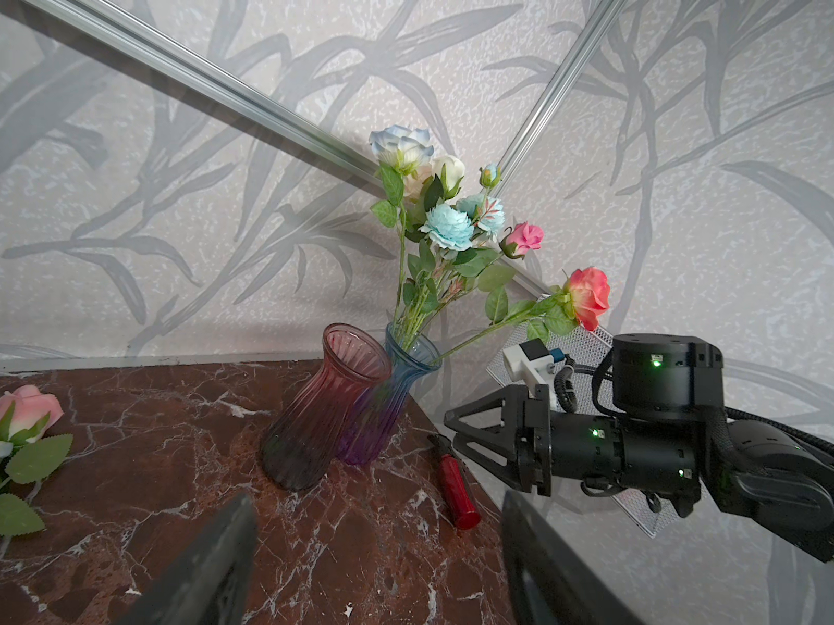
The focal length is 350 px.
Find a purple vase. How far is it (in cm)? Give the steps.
Location: (370, 426)
Opposite edges: (362, 464), (417, 337)
Apparent size = sqrt((417 - 362)^2 + (464 - 337)^2) = 138 px
Physical size ≈ 22.0 cm
Depth = focal length * physical size / apparent size = 350 * 22.0 / 138 = 55.8 cm
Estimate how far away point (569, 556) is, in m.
0.069
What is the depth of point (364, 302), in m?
0.828
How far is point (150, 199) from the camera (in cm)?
44.0
